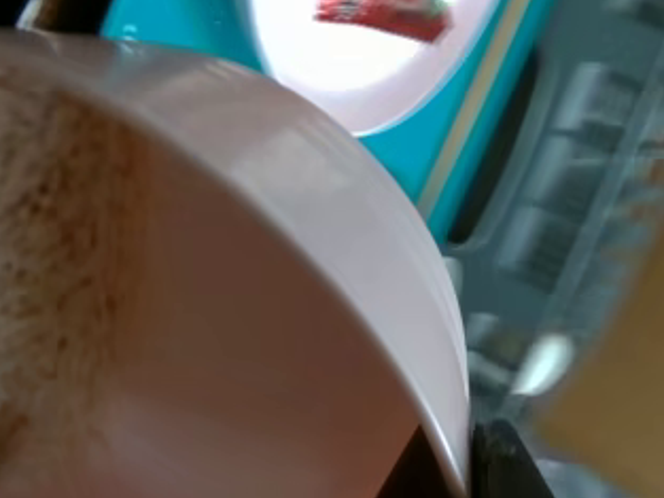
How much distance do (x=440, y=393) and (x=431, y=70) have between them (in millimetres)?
268

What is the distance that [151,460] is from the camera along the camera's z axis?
0.150 metres

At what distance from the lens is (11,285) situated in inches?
5.42

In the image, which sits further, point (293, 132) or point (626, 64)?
point (626, 64)

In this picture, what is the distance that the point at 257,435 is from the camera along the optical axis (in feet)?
0.465

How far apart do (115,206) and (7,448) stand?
0.051 metres

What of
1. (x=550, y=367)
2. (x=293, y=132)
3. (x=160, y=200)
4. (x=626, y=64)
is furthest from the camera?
(x=550, y=367)

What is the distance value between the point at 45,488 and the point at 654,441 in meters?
1.089

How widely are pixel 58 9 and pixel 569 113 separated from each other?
0.338 metres

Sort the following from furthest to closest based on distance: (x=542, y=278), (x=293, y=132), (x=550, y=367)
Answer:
(x=550, y=367) > (x=542, y=278) > (x=293, y=132)

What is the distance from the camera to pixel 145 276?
0.463 ft

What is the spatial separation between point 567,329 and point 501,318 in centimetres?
6.2

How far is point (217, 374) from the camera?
14.4 centimetres

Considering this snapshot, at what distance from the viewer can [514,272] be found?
1.540ft

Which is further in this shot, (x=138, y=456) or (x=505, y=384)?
(x=505, y=384)

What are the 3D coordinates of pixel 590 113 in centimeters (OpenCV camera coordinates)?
(16.9, -8.9, 42.7)

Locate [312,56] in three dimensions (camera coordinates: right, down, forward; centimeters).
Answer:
(-0.7, -7.5, 26.9)

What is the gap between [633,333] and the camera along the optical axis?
1061mm

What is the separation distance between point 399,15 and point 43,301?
0.168 m

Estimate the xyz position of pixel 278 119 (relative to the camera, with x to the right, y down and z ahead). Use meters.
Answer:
(-0.006, -0.017, 0.090)

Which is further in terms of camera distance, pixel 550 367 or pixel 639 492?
pixel 639 492

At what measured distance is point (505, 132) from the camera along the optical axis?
456 mm

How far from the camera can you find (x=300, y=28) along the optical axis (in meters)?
0.255
